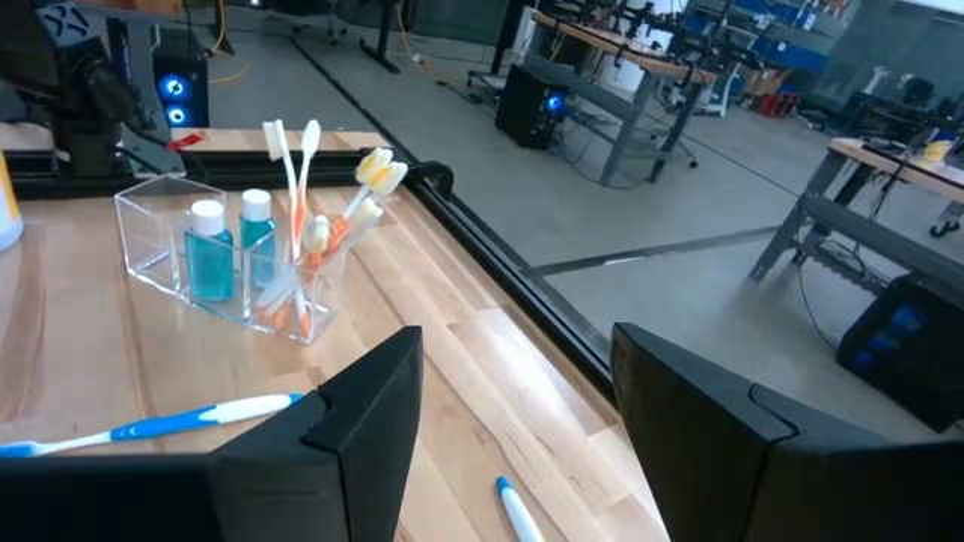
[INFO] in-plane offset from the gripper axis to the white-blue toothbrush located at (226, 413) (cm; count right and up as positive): [-18.7, -16.0]
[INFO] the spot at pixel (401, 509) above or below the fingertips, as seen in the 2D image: below
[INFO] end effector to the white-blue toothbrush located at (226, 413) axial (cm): 18.6
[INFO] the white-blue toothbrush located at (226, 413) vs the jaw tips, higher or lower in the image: lower
